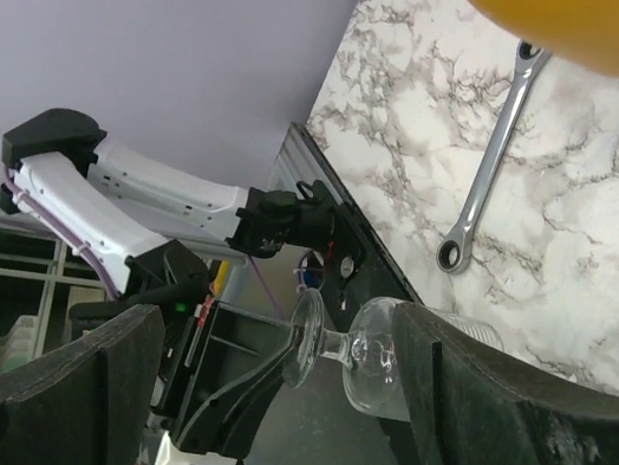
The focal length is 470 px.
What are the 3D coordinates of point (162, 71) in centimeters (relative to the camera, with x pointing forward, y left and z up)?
(77.2, 24.5, 26.7)

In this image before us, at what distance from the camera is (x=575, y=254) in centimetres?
35.3

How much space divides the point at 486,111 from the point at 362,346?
1.020ft

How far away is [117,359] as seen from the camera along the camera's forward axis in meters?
0.10

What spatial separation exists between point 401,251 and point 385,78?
0.25 m

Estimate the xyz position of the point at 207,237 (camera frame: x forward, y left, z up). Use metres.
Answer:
(0.966, 0.214, -0.010)

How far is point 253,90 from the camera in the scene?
0.84 meters

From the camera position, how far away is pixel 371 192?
61.6cm

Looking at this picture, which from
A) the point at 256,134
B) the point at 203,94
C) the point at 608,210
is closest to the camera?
the point at 608,210

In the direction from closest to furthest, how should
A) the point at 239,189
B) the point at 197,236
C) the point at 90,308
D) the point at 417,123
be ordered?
the point at 90,308
the point at 417,123
the point at 239,189
the point at 197,236

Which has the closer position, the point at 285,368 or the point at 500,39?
the point at 285,368

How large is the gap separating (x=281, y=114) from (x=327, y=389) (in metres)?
0.51

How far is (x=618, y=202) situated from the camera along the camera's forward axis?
333 millimetres

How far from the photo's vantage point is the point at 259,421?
12.23 inches

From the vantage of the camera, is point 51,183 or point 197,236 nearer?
point 51,183

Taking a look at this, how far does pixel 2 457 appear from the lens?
62mm

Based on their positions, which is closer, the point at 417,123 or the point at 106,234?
the point at 106,234

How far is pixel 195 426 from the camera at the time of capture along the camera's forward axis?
0.961 feet

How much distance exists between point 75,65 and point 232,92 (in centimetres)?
25.4

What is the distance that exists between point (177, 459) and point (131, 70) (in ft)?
2.11

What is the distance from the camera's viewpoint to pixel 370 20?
695 mm

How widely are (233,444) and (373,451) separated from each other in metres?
0.27

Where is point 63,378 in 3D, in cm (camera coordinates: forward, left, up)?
(8.2, 4.5, -2.7)
